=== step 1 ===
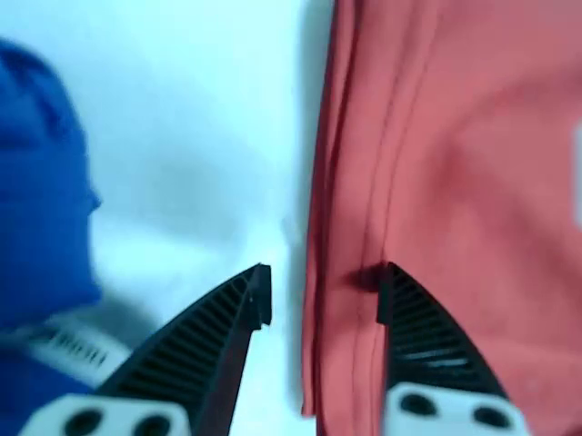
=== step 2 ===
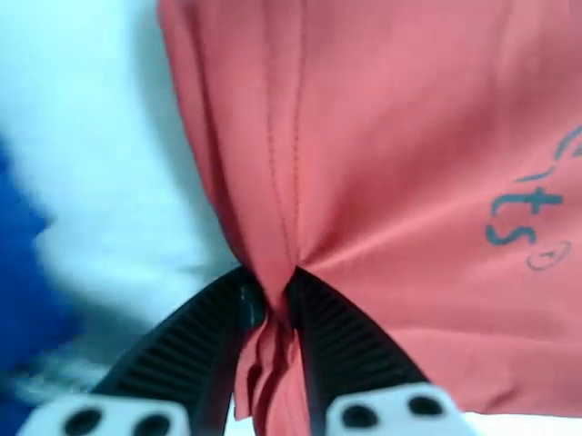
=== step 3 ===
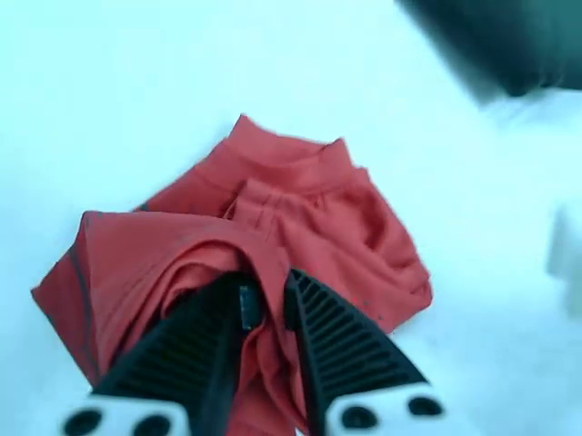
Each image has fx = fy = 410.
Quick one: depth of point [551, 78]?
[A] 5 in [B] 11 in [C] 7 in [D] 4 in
[C]
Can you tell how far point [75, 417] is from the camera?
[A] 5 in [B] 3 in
[B]
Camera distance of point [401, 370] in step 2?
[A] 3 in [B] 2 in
[A]
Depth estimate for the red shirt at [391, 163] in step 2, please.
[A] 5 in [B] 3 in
[A]
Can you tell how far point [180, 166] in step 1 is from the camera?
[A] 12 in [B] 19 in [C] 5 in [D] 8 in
[C]
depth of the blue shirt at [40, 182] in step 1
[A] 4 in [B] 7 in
[A]
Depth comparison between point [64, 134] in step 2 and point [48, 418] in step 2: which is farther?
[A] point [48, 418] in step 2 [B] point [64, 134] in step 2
[B]
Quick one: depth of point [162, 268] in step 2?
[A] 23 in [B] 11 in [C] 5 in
[C]
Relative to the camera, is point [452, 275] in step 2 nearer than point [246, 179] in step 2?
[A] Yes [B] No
[B]
